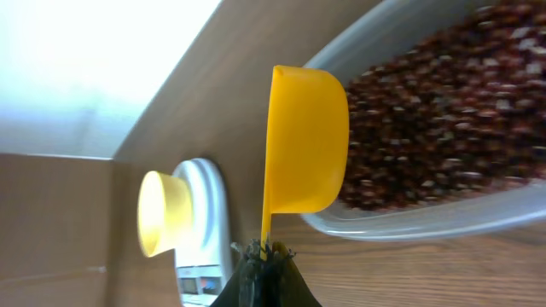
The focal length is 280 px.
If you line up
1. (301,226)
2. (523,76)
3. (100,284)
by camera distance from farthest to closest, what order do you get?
(100,284), (301,226), (523,76)

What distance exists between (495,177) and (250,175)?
26.3 centimetres

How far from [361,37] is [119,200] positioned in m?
1.00

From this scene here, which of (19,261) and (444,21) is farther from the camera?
(19,261)

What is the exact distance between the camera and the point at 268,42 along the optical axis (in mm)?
355

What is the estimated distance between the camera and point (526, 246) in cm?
14.9

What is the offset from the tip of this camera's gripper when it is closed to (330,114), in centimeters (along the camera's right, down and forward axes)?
(2.3, -4.9, 1.0)

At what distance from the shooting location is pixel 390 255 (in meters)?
0.21

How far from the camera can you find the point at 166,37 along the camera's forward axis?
0.54 metres

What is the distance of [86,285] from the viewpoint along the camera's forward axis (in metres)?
0.94

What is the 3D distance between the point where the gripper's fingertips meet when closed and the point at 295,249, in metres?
0.20

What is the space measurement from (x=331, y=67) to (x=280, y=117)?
96mm

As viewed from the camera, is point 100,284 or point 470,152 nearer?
point 470,152

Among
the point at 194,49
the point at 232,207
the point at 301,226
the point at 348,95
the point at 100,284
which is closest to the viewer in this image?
the point at 348,95

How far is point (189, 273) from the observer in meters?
0.42

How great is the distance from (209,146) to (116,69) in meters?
0.34

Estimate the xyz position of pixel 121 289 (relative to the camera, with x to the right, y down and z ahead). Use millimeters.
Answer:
(-440, 403, 810)

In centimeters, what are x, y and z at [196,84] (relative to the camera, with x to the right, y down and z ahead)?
(-13.9, -12.8, 52.0)

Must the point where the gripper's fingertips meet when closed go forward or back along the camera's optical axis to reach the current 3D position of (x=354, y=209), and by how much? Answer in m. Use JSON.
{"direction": "forward", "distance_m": 0.088}

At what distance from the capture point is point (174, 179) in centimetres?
39.5

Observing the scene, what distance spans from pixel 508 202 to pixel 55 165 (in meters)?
1.26

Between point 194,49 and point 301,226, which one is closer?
point 301,226

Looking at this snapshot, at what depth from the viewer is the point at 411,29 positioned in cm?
15.2

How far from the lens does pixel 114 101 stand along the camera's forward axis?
2.386ft

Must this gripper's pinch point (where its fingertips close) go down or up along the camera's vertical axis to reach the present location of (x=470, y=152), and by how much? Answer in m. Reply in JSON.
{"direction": "up", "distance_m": 0.035}

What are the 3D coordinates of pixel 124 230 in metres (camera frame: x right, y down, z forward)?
(-0.445, 0.238, 0.842)

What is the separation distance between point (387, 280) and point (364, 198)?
2.92 inches
